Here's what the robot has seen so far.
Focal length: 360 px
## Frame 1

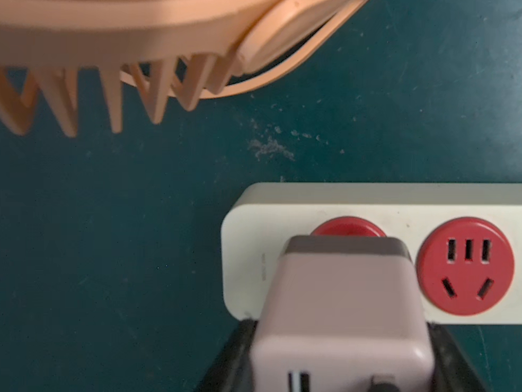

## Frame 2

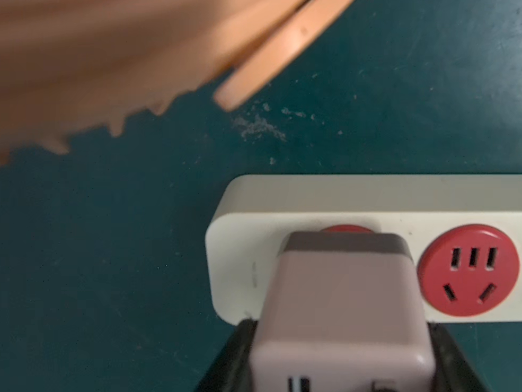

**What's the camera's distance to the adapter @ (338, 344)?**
About 0.074 m

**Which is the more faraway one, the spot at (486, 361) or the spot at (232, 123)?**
The spot at (486, 361)

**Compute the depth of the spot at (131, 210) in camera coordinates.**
About 0.162 m

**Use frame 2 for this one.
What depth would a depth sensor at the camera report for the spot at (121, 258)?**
About 0.174 m

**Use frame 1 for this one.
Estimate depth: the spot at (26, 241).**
About 0.193 m

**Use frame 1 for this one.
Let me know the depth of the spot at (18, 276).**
About 0.199 m

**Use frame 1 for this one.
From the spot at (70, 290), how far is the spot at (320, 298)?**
About 0.148 m

